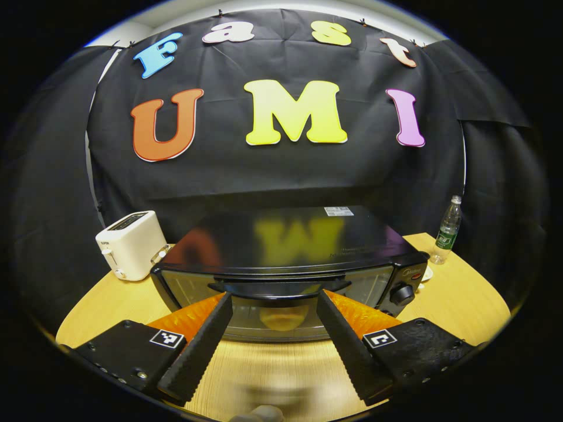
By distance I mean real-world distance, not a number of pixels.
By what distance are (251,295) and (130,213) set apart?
2.220 ft

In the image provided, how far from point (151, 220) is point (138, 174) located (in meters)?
0.23

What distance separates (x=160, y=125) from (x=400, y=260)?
728 millimetres

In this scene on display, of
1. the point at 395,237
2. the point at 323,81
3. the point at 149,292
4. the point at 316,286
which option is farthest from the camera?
the point at 323,81

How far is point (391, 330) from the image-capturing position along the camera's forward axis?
63 millimetres

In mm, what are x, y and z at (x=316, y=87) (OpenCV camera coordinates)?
(117, -459, 474)

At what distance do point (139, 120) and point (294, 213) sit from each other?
0.67 metres

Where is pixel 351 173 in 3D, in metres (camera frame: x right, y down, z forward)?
(0.220, -0.133, 0.547)

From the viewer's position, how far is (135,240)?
346 millimetres

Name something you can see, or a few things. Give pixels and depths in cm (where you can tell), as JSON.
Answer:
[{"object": "water bottle", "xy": [448, 230]}, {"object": "table", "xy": [444, 298]}, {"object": "white toaster", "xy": [131, 244], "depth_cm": 32.5}, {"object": "black electric oven", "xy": [286, 247], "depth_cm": 20.3}, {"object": "door handle", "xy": [280, 288], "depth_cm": 14.8}]

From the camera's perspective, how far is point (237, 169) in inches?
20.69

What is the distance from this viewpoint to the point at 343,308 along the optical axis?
10.3 cm

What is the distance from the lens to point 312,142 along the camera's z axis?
52.2 centimetres

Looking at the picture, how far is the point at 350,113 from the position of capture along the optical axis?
50.4cm

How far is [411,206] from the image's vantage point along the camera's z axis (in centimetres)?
59.5

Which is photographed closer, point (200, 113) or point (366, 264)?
point (366, 264)

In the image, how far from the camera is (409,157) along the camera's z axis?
53.9 centimetres

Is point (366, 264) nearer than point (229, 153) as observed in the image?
Yes
